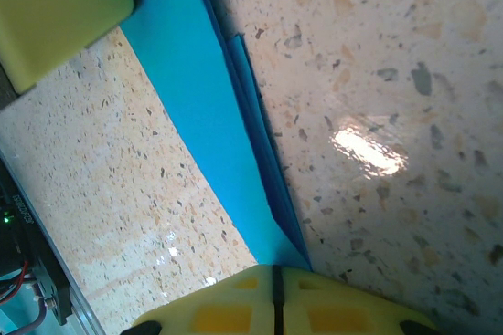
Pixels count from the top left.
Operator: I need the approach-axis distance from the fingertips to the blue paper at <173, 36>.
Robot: 1.3 in.
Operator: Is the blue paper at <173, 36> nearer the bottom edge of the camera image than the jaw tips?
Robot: No.
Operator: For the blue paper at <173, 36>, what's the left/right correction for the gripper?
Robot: 1.2 in to the left.
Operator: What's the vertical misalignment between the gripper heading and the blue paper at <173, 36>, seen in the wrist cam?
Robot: 2.2 in up.
